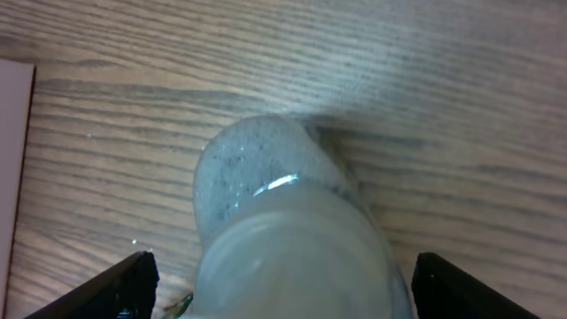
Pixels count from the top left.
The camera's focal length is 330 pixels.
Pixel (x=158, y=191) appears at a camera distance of 20.2 cm.
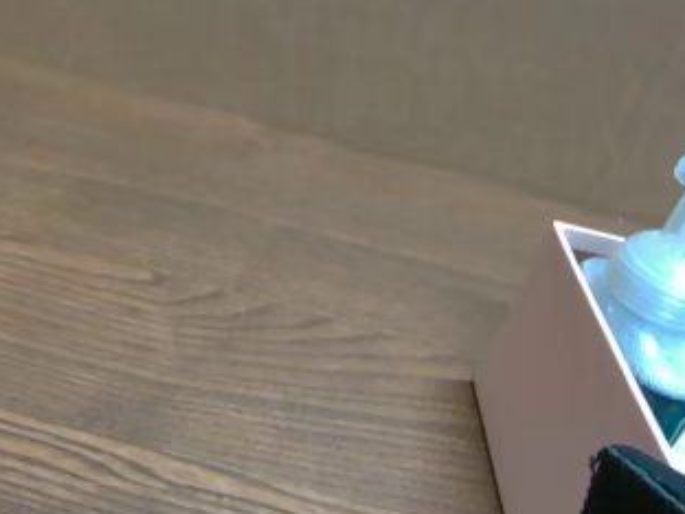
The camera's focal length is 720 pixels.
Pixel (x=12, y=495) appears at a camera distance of 26.2 cm.
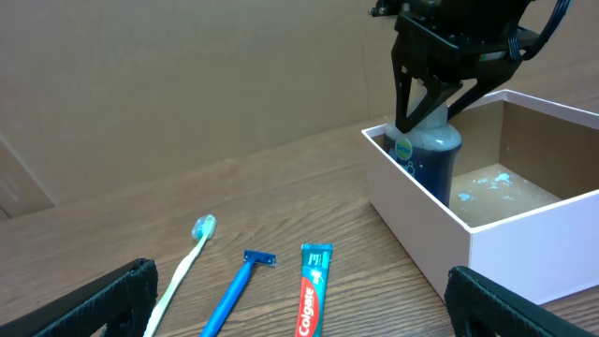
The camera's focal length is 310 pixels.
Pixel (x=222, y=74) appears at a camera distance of 53.7 cm.
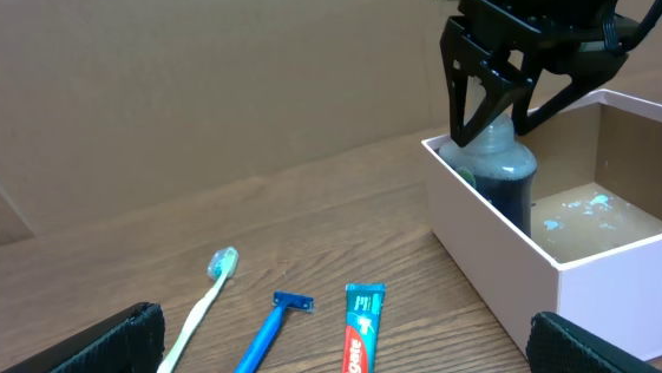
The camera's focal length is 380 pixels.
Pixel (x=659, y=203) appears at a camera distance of 32.3 cm.
